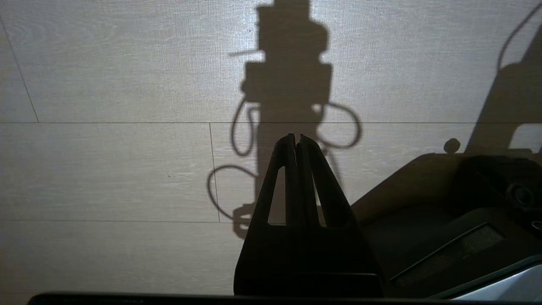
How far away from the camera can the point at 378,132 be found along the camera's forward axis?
44.7 cm

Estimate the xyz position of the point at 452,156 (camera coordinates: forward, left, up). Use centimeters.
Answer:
(46.0, -30.5, -0.2)

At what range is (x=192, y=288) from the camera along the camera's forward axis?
1.964 feet

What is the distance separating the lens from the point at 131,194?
19.89 inches

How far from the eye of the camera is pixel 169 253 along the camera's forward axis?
1.835ft

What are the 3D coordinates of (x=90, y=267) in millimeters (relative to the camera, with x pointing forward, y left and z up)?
(585, 386, -242)

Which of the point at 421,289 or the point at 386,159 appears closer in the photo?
the point at 421,289

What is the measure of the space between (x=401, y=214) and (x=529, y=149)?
0.229 m

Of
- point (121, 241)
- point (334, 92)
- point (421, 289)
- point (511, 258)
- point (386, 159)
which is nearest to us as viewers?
point (511, 258)

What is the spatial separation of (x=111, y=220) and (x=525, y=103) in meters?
0.739

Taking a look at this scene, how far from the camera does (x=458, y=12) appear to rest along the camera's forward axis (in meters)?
0.375

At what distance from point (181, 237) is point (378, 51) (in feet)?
1.561

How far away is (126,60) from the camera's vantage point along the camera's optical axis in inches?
16.17

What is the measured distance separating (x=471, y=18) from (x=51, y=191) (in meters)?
0.744

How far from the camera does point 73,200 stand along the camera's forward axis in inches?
20.35

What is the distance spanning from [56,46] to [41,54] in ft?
0.093

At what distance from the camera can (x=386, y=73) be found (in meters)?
0.410

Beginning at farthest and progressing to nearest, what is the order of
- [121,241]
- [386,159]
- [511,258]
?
[121,241] > [386,159] > [511,258]

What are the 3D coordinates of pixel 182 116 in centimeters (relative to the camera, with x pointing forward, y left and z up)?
(44.2, 14.2, 6.1)

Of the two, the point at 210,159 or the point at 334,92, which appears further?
the point at 210,159

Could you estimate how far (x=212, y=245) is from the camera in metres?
0.547

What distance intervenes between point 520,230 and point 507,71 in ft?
0.867

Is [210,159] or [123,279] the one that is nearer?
[210,159]
